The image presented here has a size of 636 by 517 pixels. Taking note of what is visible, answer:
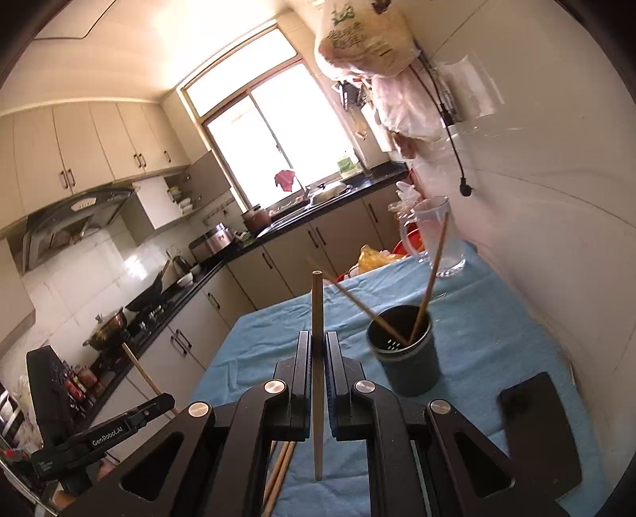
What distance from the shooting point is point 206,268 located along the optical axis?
68.01 inches

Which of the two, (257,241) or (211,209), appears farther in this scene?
(211,209)

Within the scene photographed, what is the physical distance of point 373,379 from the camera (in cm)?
33.3

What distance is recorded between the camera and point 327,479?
8.58 inches

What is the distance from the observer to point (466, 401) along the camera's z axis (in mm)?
223

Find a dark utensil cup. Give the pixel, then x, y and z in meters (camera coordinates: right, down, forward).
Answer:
[405, 360], at (0.099, 0.091, 0.240)

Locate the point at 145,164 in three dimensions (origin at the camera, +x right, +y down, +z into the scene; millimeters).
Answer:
(-1293, -859, 1412)

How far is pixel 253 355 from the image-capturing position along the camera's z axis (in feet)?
1.769

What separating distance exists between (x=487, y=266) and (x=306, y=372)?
0.470 m

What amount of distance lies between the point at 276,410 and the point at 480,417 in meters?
0.264

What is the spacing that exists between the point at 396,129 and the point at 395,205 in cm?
70.4

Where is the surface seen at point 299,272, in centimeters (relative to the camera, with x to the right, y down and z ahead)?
(-9.3, -2.3, 170.3)

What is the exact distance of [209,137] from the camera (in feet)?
6.288

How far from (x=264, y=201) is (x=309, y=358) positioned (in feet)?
7.306

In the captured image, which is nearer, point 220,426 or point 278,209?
point 220,426

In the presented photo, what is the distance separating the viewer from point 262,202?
7.095 feet

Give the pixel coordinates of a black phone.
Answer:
[533,421]

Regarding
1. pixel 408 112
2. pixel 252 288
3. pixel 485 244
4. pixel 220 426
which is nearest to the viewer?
pixel 220 426

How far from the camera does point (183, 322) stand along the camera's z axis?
1.216 meters
